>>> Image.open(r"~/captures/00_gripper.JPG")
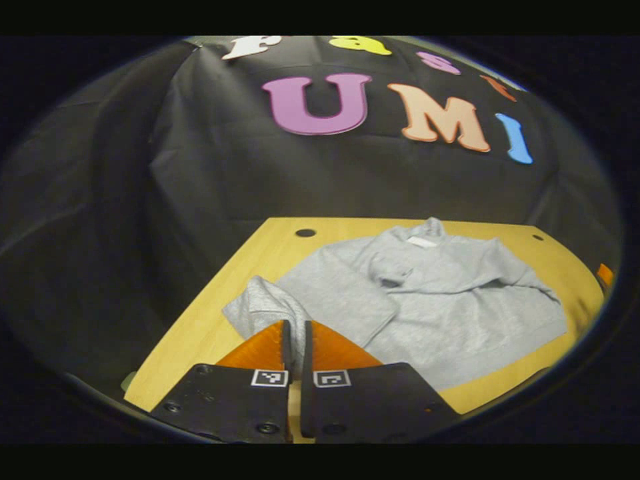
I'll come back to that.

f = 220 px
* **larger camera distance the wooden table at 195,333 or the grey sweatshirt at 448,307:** The grey sweatshirt.
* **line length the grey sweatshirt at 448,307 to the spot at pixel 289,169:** 0.524 m.
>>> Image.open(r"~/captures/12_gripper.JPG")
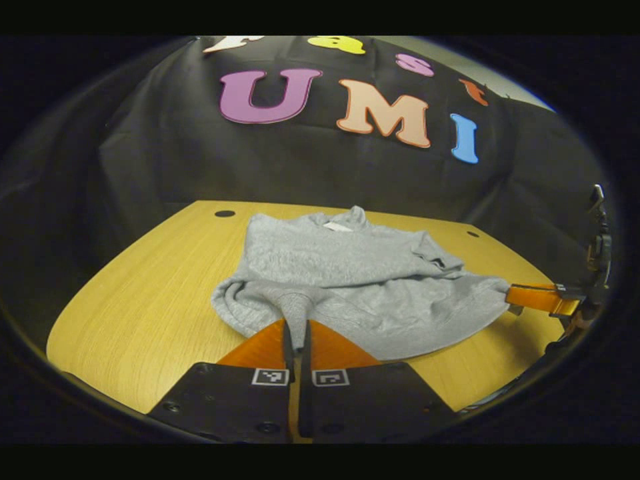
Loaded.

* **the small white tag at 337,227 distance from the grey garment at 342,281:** 0.227 m.
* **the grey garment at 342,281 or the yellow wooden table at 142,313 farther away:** The grey garment.
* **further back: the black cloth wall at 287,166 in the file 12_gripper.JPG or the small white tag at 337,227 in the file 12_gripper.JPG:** The black cloth wall.
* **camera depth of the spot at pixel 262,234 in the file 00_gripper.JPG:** 0.534 m.
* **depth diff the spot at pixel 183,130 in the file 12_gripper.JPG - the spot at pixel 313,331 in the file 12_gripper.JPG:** 0.326 m.
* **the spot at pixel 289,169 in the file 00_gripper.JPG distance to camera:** 0.560 m.
